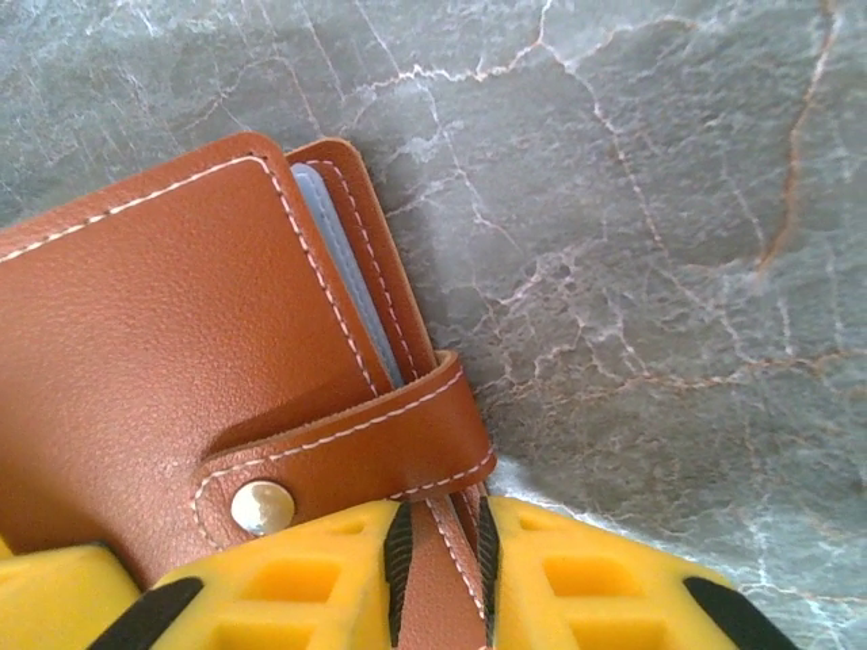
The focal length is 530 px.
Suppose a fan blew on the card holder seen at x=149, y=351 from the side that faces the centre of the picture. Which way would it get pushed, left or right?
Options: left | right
left
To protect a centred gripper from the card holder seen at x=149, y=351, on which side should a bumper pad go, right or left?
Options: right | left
left
